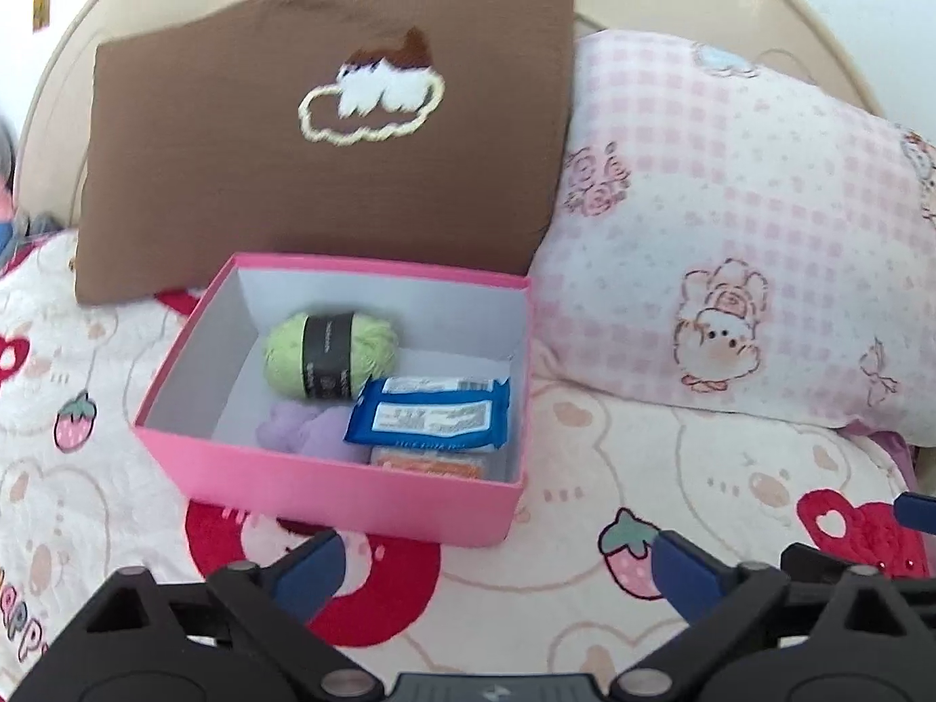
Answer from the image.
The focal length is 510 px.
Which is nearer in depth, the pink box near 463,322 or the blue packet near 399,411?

blue packet

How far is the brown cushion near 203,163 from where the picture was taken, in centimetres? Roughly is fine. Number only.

44

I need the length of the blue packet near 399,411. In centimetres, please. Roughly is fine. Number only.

12

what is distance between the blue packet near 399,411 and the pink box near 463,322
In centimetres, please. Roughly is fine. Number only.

13

